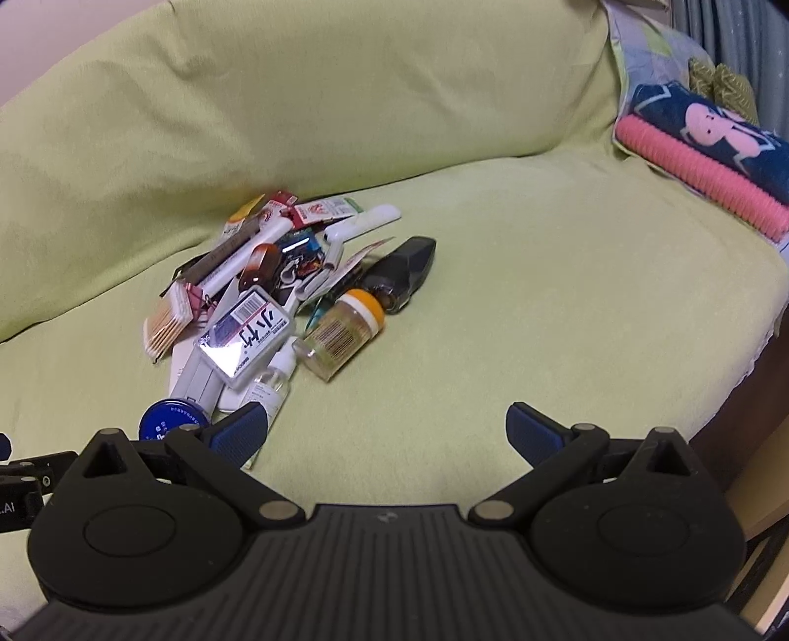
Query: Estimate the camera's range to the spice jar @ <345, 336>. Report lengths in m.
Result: 0.318 m.
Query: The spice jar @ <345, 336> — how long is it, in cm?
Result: 8.5 cm.
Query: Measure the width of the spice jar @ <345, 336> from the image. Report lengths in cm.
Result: 4.2 cm.
